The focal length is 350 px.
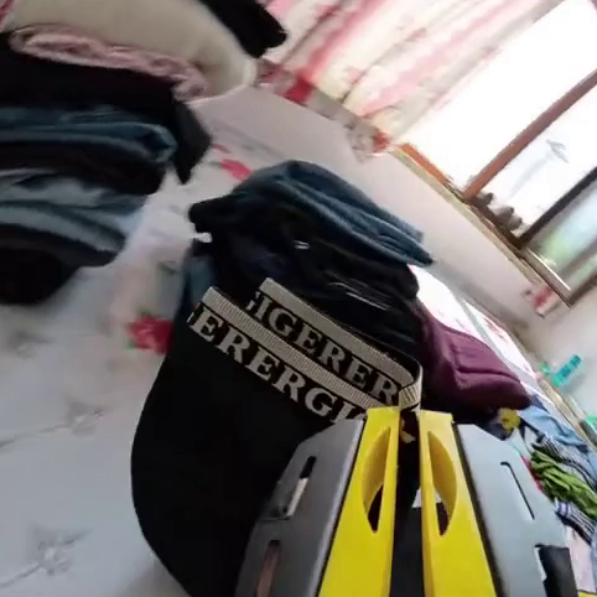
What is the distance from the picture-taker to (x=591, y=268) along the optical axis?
2.027 m

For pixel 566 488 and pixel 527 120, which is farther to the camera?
pixel 527 120

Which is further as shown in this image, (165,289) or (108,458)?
(165,289)

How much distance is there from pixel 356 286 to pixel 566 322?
2535 mm

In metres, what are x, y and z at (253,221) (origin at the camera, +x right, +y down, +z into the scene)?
(-0.071, -0.117, 0.547)

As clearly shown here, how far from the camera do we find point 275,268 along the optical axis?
51.0 centimetres

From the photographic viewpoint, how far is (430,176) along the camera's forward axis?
1.885m

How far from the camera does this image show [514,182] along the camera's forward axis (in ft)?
7.370

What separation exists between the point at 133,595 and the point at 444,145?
2.540 m

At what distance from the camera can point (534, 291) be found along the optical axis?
88.97 inches

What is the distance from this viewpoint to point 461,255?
2143mm

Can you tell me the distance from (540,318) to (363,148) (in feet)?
6.339

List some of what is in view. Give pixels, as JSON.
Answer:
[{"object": "lettered white band", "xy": [306, 367]}]

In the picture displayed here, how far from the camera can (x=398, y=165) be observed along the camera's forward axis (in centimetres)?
185.1

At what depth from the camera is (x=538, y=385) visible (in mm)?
1623

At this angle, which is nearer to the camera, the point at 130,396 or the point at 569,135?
the point at 130,396

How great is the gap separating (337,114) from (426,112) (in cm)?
47.1

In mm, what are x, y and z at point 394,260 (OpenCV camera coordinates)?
(175, -75, 651)
